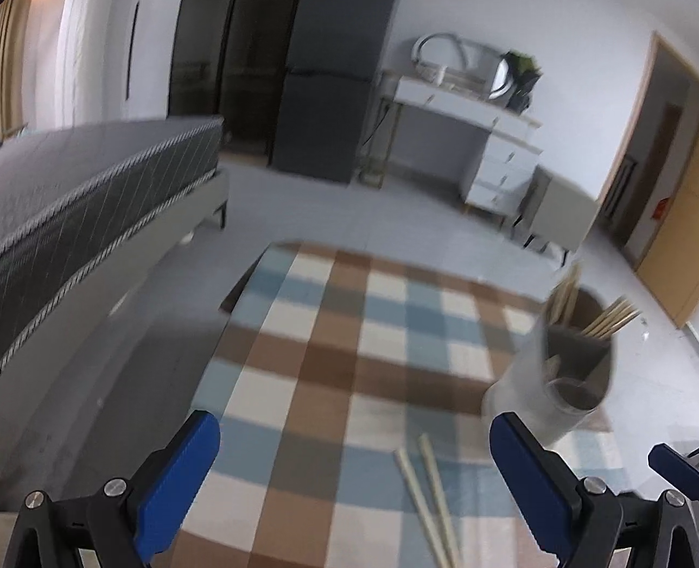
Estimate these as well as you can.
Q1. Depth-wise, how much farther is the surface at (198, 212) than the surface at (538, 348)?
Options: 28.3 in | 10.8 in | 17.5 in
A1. 28.3 in

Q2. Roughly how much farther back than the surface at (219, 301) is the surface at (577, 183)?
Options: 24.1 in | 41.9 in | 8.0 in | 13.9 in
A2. 41.9 in

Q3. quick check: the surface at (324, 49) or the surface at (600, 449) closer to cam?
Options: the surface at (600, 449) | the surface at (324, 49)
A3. the surface at (600, 449)

